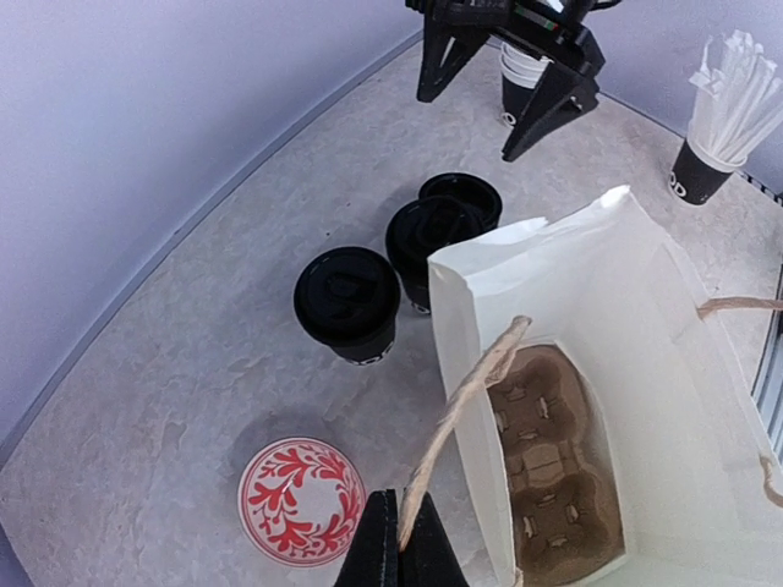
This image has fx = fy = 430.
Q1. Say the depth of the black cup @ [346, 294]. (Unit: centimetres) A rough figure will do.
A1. Close to 34 centimetres.

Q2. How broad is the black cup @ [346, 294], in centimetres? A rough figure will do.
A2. Approximately 9 centimetres.

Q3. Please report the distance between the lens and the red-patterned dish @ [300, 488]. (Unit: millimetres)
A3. Close to 375 millimetres.

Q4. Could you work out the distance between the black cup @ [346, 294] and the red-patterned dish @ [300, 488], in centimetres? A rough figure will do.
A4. They're about 19 centimetres apart.

